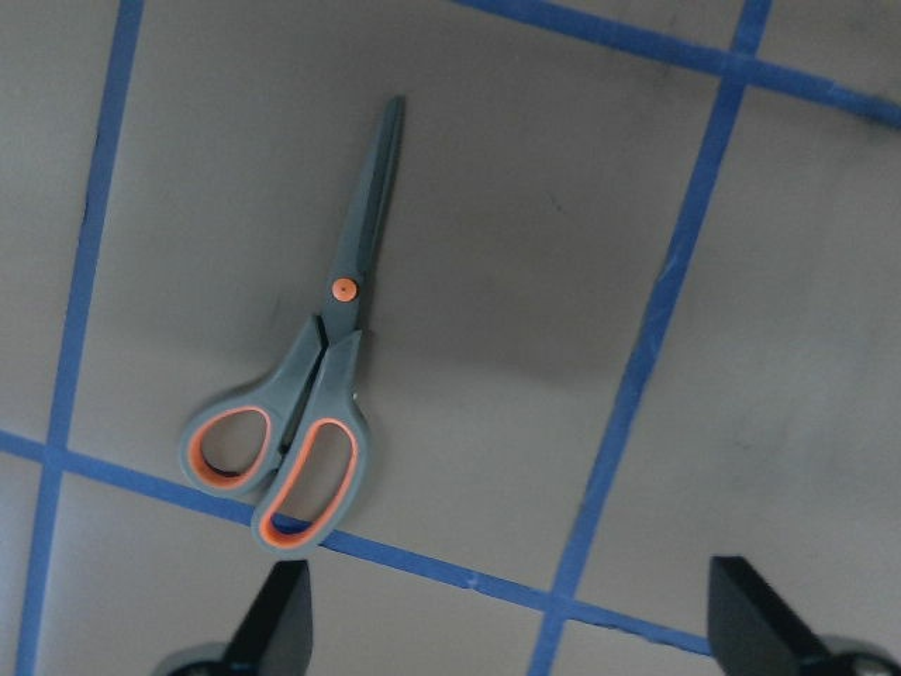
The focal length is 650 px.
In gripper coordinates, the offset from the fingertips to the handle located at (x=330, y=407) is 0.065 metres left, 0.017 metres up and 0.117 metres forward.
